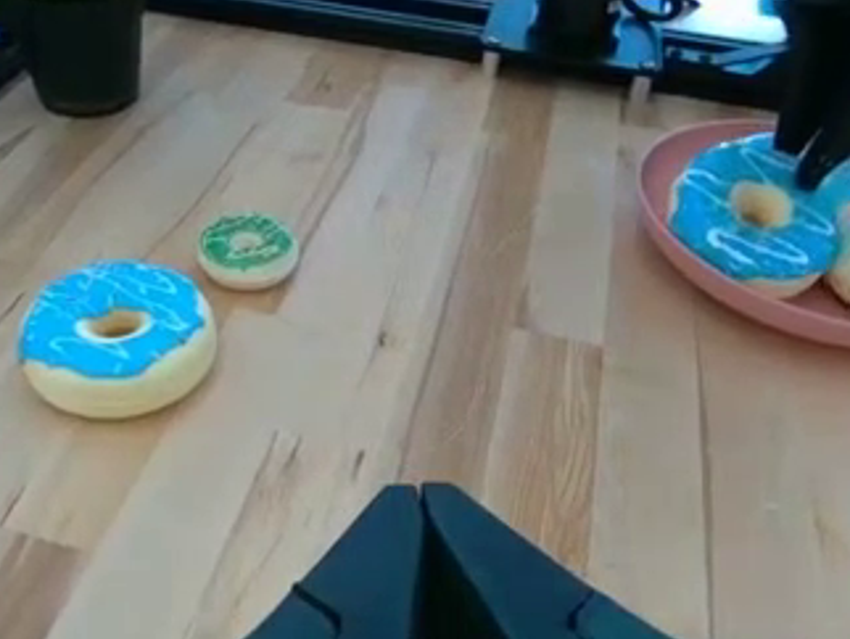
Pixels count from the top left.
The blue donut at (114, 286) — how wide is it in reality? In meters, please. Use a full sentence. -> The true width of the blue donut at (114, 286) is 0.077 m.
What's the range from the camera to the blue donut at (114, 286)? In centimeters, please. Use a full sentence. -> Seen from the camera, the blue donut at (114, 286) lies at a depth of 38.4 cm.
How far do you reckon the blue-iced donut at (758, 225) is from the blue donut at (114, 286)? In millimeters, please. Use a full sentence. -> Between the blue-iced donut at (758, 225) and the blue donut at (114, 286), the distance is 320 mm.
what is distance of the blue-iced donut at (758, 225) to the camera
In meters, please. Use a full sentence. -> Measured from the camera, the blue-iced donut at (758, 225) is 0.434 m away.
